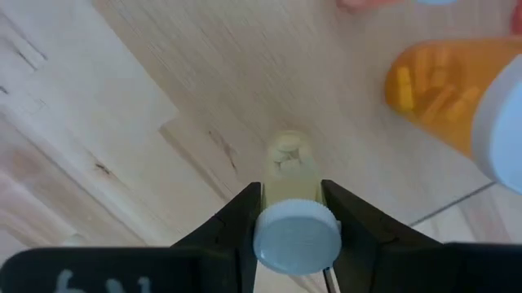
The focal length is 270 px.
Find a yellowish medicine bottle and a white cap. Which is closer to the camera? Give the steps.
Yellowish medicine bottle: at (453, 78), depth ≈ 9.6 cm
White cap: at (298, 233), depth ≈ 7.5 cm
Compare the depths: 7.5 < 9.6
Closer: white cap
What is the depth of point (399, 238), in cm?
6.0
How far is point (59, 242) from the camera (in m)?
0.216
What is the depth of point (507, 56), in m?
0.078
